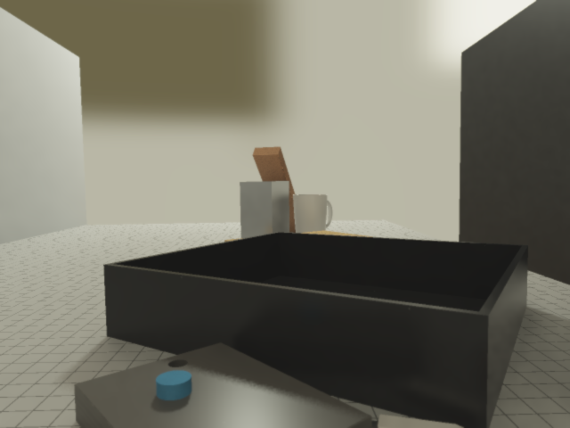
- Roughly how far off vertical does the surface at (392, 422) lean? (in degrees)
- 90 deg.
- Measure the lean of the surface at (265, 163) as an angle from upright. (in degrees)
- 47 deg.
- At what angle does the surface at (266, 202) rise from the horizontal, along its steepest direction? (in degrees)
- 90 deg.
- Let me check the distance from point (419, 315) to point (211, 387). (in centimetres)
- 10.8 centimetres.
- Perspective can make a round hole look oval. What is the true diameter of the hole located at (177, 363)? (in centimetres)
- 1.1 centimetres.
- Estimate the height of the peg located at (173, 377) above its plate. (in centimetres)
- 0.7 centimetres.
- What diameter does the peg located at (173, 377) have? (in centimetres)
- 1.7 centimetres.
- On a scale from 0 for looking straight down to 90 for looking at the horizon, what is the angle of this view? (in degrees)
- 86 deg.
